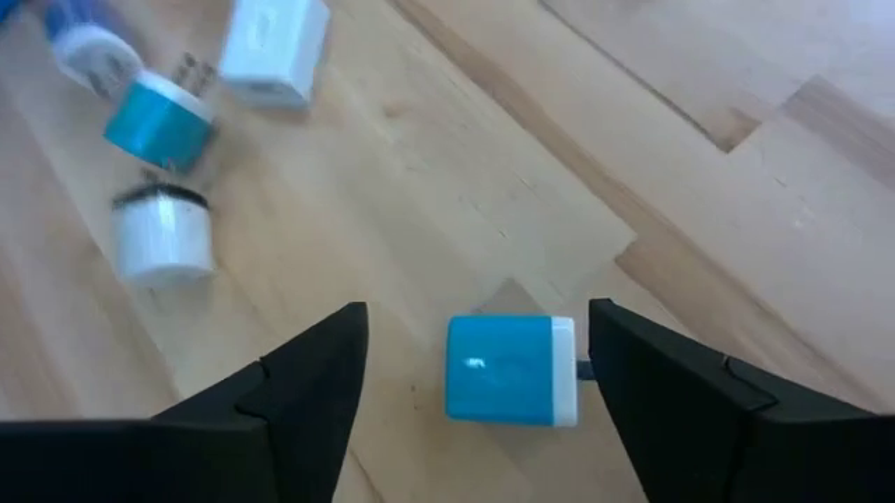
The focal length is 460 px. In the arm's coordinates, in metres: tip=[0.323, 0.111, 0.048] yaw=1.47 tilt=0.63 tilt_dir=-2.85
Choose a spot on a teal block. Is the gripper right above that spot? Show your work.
Teal block: pixel (511, 369)
Spot straight below the gripper: (508, 332)
Offset right in the image ≈ 0.000 m
Offset up in the image ≈ -0.011 m
Image right, in the arm's axes = (cos(yaw), sin(yaw)) = (cos(1.47), sin(1.47)) = (0.101, 0.995)
Image up, in the arm's axes = (-sin(yaw), cos(yaw)) = (-0.995, 0.101)
Move = offset right × image right + offset up × image up = 0.000 × (0.101, 0.995) + (-0.011) × (-0.995, 0.101) = (0.011, -0.001) m
Goal = tip + move = (0.323, 0.111) + (0.011, -0.001) = (0.334, 0.110) m
Length of the move = √(0.011² + (-0.001)²) = 0.011 m
Lined up (within 0.02 m)? 0.011 < 0.02, so yes
